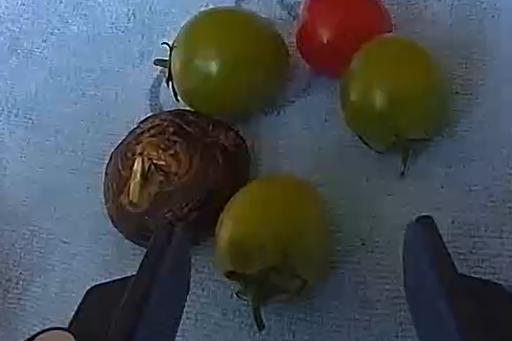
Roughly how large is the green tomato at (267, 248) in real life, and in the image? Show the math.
True size ~ 2.7 cm
Opposite edges: (225, 276), (325, 211)
Size in the image = sqrt((325 - 225)**2 + (276 - 211)**2) = 119 px
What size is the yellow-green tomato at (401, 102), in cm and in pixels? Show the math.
True size ~ 2.9 cm
Opposite edges: (354, 55), (434, 135)
Size in the image = sqrt((434 - 354)**2 + (135 - 55)**2) = 113 px
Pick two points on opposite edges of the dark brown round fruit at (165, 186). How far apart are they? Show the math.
True size ~ 4.0 cm
Opposite edges: (129, 239), (213, 118)
Size in the image = sqrt((213 - 129)**2 + (239 - 118)**2) = 147 px
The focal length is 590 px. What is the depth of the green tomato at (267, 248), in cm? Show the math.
Distance from the camera = focal length * true size / size in the image = 590 * 2.7 / 119 = 13.4 cm
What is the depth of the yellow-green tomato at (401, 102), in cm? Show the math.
Distance from the camera = focal length * true size / size in the image = 590 * 2.9 / 113 = 15.1 cm
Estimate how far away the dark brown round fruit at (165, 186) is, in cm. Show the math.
Distance from the camera = focal length * true size / size in the image = 590 * 4.0 / 147 = 16.1 cm
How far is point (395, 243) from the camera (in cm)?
14.2
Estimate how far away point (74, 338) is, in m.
0.078
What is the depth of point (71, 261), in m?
0.160
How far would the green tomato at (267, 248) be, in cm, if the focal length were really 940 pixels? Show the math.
Distance from the camera = focal length * true size / size in the image = 940 * 2.7 / 119 = 21.3 cm
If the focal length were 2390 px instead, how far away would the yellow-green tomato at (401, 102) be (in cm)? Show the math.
Distance from the camera = focal length * true size / size in the image = 2390 * 2.9 / 113 = 61.3 cm
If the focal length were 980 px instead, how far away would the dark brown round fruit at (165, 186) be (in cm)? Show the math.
Distance from the camera = focal length * true size / size in the image = 980 * 4.0 / 147 = 26.7 cm
